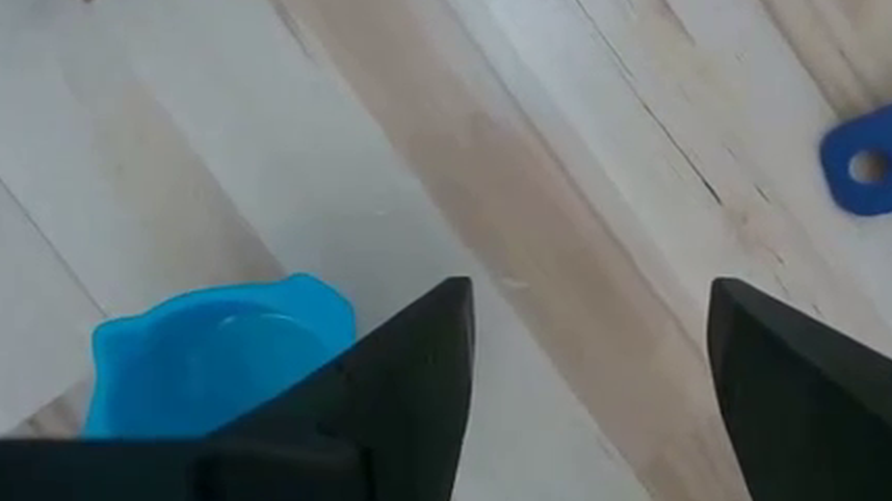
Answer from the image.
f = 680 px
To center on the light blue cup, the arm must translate left.
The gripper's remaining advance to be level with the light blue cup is 29 mm.
